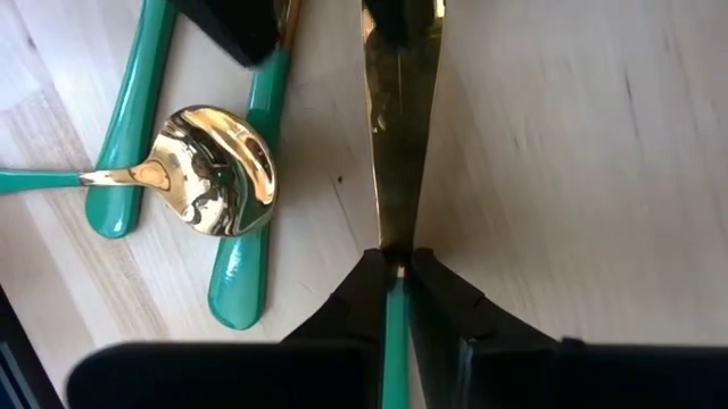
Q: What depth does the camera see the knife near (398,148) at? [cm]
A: 10.1cm
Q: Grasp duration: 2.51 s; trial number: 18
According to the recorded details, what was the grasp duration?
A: 2.51 s
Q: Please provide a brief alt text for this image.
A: Gripper holding a utensil above a pale wooden surface
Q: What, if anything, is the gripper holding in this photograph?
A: A flat gold utensil with a green handle
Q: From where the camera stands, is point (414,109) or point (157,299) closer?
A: point (414,109)
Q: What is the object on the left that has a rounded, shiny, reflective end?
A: A spoon
